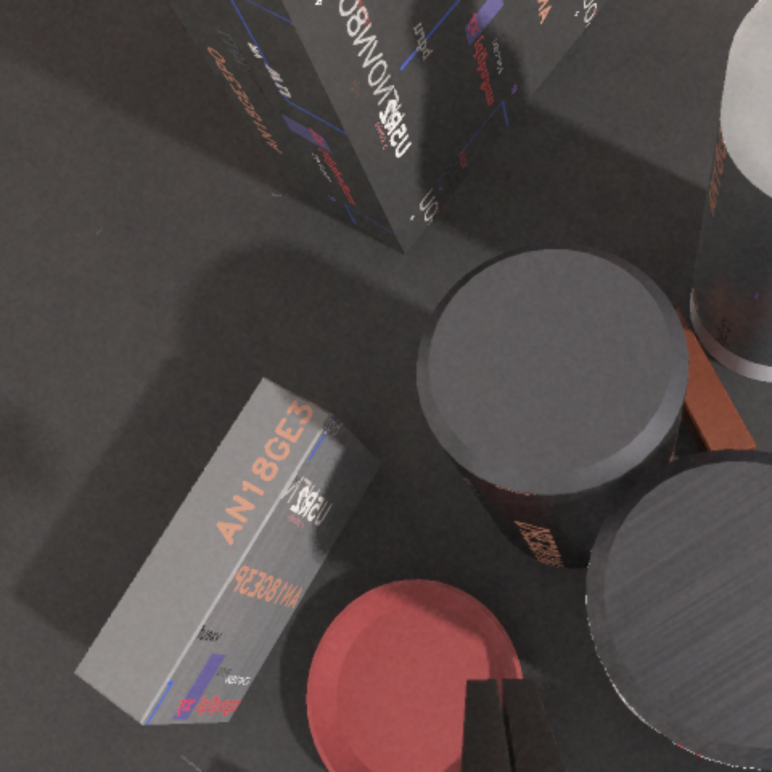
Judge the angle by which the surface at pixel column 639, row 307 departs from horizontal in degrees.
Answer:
0
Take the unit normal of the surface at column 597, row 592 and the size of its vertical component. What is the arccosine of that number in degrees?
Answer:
43
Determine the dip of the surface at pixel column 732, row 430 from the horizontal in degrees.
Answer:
1
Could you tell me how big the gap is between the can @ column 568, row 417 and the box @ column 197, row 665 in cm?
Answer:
4.1
